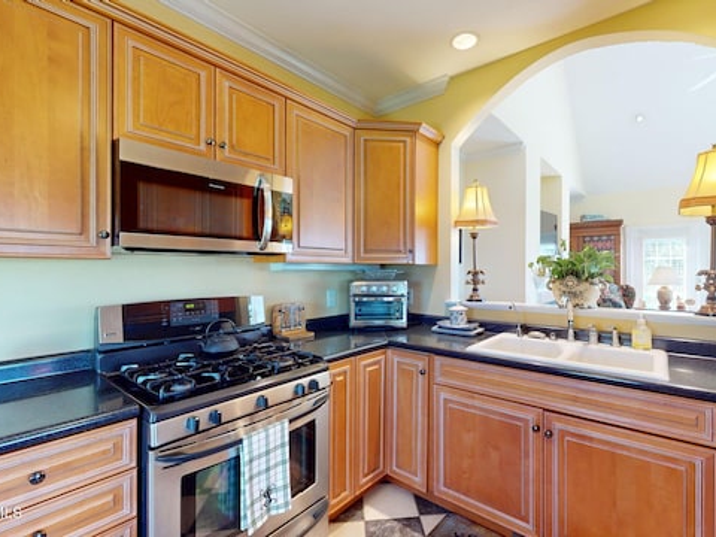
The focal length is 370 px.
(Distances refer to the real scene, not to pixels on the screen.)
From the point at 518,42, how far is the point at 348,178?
129 cm

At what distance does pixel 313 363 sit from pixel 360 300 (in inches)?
32.6

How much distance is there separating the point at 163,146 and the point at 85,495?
1241 millimetres

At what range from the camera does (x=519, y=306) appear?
2.27 metres

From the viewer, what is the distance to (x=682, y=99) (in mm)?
4774

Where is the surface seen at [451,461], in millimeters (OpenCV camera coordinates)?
(494, 1005, 1879)

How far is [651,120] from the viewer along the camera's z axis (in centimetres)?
513

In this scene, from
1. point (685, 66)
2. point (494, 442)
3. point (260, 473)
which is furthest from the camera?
point (685, 66)

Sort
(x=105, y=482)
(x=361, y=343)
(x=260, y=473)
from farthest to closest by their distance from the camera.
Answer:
(x=361, y=343) > (x=260, y=473) > (x=105, y=482)

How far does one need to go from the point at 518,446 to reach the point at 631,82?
215 inches

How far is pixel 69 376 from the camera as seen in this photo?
5.05 ft

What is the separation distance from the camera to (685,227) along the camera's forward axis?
18.1 feet

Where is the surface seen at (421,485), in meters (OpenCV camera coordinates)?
(0.36, 1.19, 1.99)

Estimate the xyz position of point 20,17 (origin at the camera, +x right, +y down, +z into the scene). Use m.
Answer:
(-1.08, -0.81, 1.28)

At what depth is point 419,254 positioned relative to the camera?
97.3 inches

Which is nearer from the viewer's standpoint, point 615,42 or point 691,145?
point 615,42

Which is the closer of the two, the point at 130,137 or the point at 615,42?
the point at 130,137

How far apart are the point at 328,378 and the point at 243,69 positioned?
1.52 metres

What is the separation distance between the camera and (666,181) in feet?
18.7

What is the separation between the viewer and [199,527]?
1304mm

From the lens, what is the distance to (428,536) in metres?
1.79

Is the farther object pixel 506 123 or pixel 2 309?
pixel 506 123

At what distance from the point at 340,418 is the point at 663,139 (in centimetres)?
648
